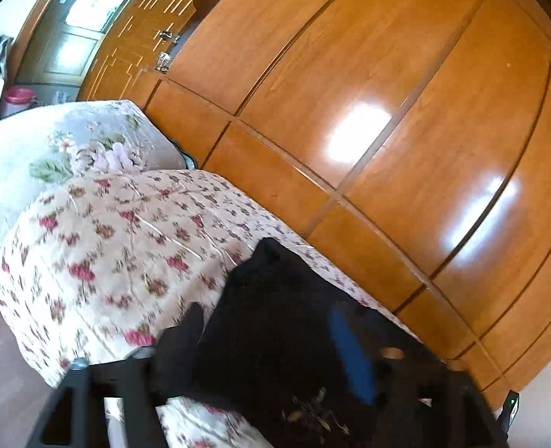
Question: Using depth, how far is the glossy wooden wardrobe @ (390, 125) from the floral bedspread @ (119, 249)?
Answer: Roughly 656 millimeters.

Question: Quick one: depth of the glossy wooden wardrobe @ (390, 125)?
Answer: Roughly 549 millimeters.

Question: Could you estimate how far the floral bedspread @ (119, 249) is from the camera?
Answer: Roughly 222 millimeters.

